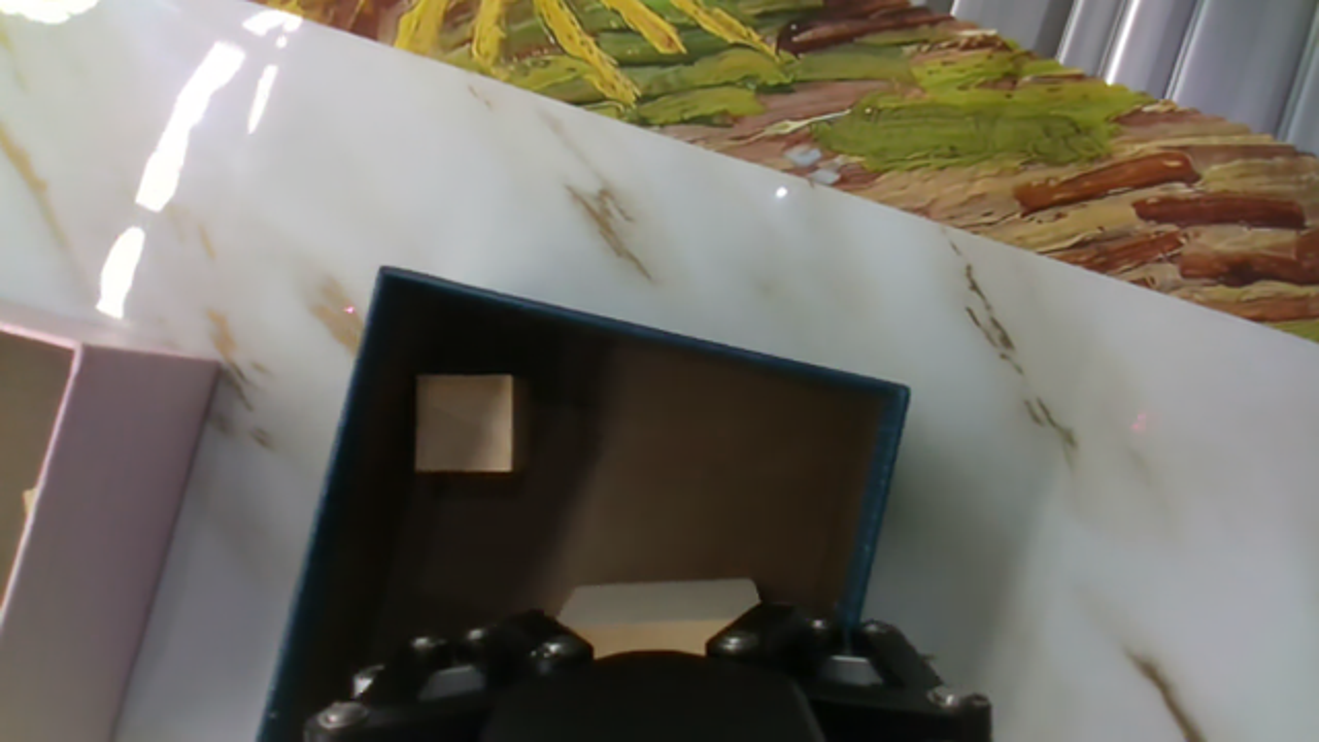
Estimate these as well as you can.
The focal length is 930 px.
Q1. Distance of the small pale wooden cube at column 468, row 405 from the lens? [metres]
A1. Depth: 0.288 metres.

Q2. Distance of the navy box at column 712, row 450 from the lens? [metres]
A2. Depth: 0.313 metres.

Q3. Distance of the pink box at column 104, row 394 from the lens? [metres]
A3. Depth: 0.266 metres.

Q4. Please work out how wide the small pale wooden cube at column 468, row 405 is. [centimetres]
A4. Best guess: 3.2 centimetres.

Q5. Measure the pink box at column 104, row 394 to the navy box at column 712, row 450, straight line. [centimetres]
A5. Estimated: 18.3 centimetres.

